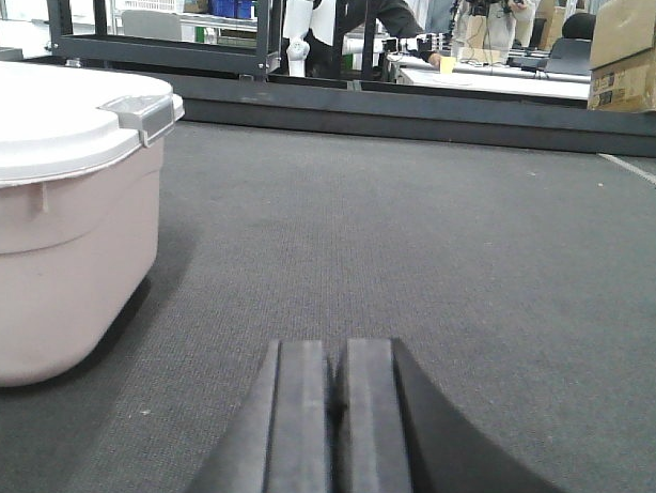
The depth offset of the grey lid latch at (143, 111) relative to the bin at (63, 239) is 5.5 cm.
The depth offset of the spot at pixel (621, 198) relative to the spot at pixel (67, 142) is 46.5 cm.
The depth offset of the spot at pixel (397, 122) relative to the spot at pixel (409, 474) is 89.1 cm.
The depth offset of the spot at pixel (447, 168) relative to the spot at pixel (336, 213) is 20.8 cm.
The spot at pixel (447, 378) is at a depth of 35.4 cm.
Taking depth into account, the grey lid latch at (143, 111) and the bin at (63, 239) are 9.9 cm apart.
The Euclidean distance from the spot at pixel (67, 142) to the spot at pixel (397, 122) measures 77.8 cm.
